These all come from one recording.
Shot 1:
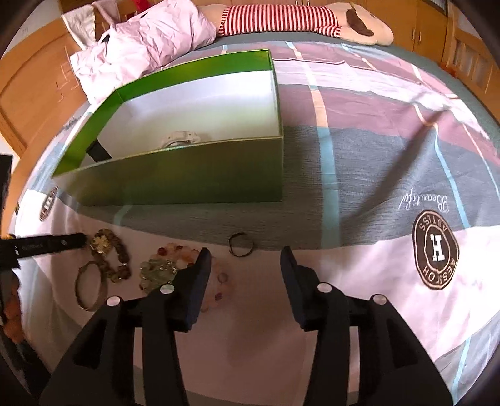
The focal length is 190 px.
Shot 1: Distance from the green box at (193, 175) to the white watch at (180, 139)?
5.8 cm or so.

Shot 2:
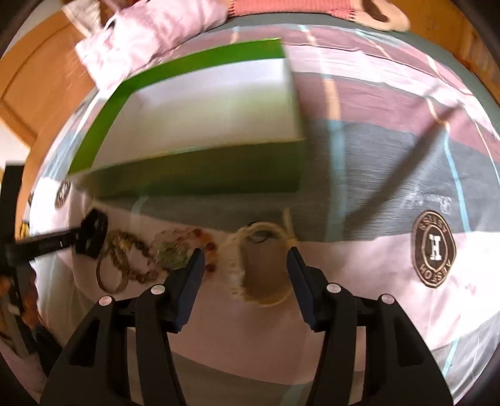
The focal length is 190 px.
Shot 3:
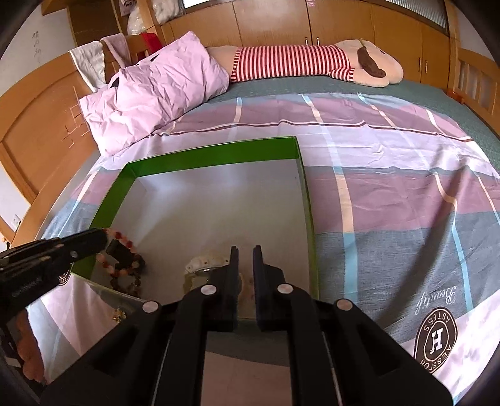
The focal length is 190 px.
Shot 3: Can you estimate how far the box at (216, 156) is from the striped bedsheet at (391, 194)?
Best guess: 25.9 cm.

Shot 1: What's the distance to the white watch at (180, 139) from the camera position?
16.9 cm, roughly.

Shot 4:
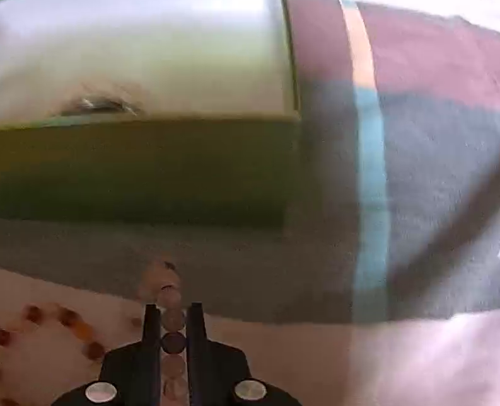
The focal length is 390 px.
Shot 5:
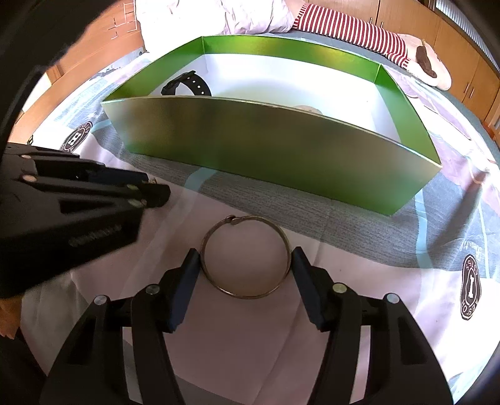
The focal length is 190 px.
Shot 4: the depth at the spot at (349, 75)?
The camera is 23.7 cm from the spot at (349, 75).

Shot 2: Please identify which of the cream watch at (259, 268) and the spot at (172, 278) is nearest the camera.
The spot at (172, 278) is in front.

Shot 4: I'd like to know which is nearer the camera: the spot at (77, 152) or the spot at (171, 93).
It's the spot at (77, 152).

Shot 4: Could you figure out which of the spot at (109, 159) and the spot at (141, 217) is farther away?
The spot at (141, 217).

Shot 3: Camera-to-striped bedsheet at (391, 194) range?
Approximately 22.2 cm.

